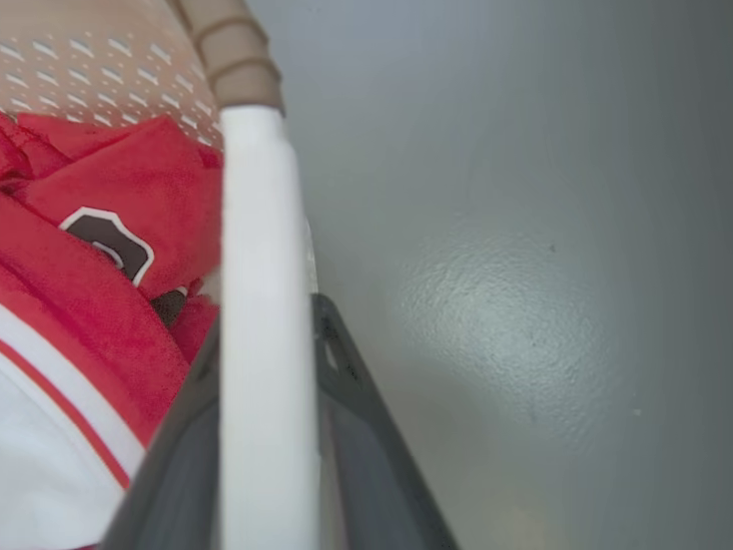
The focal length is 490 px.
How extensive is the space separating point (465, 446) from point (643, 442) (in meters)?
0.06

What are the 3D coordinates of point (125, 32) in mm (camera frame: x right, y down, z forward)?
(-69, -71, 131)

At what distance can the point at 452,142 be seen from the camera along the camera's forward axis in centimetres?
20.8

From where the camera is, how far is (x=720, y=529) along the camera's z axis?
7.75 inches

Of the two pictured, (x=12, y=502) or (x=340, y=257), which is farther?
(x=340, y=257)

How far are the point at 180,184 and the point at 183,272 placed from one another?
31 mm

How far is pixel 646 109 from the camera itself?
0.661ft

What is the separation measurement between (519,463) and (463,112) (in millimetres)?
139

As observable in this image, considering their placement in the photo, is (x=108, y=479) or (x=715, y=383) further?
(x=715, y=383)

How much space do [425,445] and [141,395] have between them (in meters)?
0.12

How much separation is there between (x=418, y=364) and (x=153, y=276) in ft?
0.36

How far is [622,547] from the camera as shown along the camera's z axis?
200 millimetres

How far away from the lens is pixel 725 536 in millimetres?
197

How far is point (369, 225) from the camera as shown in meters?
0.21

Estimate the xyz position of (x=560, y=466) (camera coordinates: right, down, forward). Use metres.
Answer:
(0.071, 0.072, 0.202)

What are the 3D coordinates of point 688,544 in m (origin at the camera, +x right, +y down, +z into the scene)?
(0.113, 0.096, 0.198)

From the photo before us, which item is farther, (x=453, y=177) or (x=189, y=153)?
(x=453, y=177)

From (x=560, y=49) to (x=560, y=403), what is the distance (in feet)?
0.44

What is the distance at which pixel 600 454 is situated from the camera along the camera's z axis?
0.660 ft

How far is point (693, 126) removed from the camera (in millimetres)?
200

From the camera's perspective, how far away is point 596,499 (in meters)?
0.20
